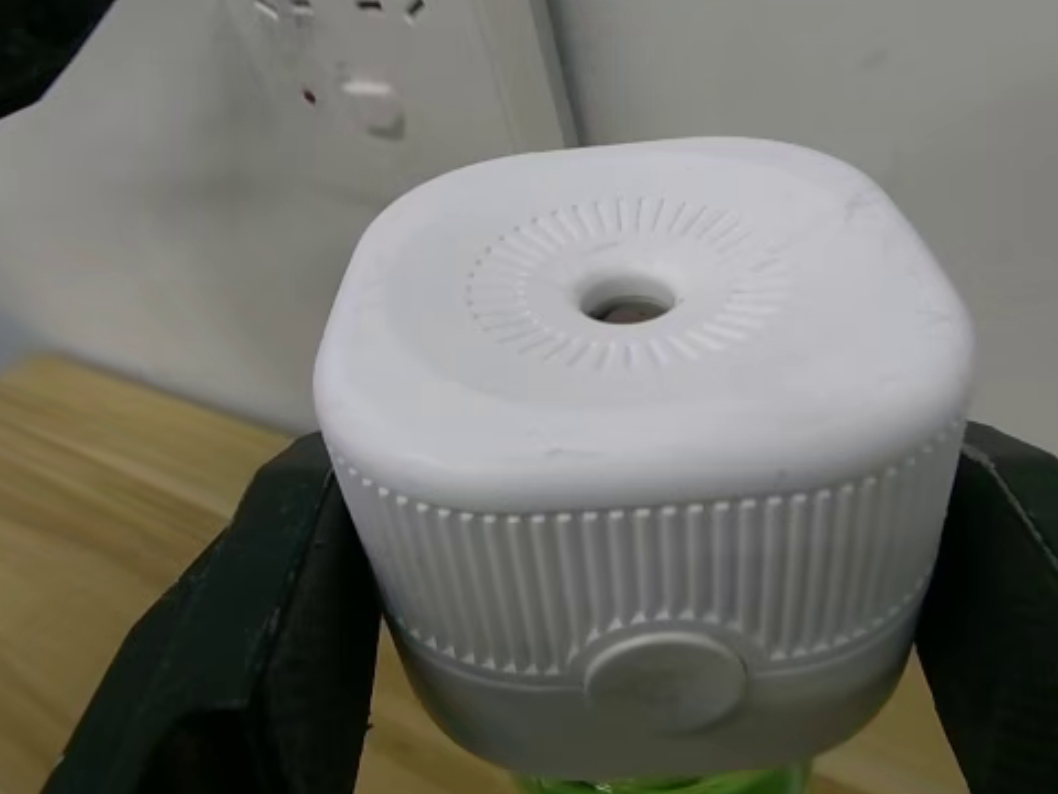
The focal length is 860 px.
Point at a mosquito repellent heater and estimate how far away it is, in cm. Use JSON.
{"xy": [638, 479], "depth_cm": 6.0}
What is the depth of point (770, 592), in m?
0.065
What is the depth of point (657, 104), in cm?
21.9
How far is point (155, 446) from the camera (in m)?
0.473
